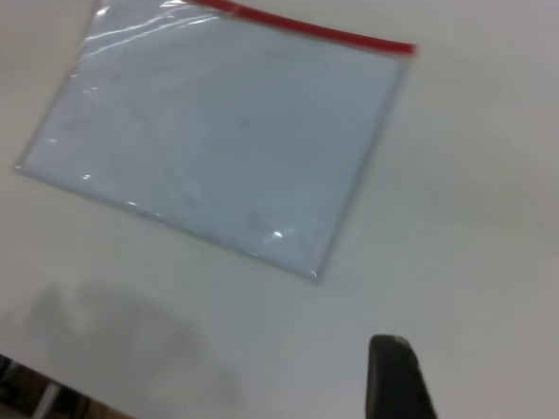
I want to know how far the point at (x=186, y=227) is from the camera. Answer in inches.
19.6
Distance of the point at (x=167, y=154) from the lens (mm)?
528
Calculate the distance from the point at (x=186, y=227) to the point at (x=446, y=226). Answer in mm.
216
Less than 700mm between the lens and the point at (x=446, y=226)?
yep
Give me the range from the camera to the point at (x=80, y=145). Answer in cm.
54.9
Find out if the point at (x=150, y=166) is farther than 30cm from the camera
yep
